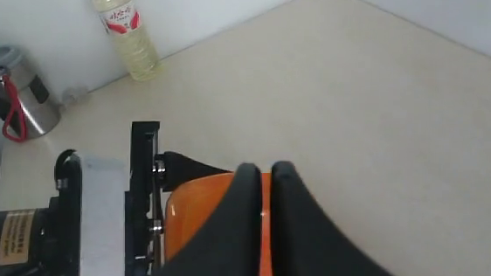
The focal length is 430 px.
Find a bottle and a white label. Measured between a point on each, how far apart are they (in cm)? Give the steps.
Bottle: at (113, 2), depth ~ 72.0 cm
White label: at (121, 21), depth ~ 73.6 cm
Difference across the image ~ 3.1 cm
Depth difference = 73.6 - 72.0 = 1.6 cm
Distance = sqrt(difference across the image**2 + depth difference**2) = sqrt(3.1**2 + 1.6**2) = 3.5 cm
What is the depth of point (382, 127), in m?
0.576
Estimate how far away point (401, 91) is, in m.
0.630
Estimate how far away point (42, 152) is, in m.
0.728
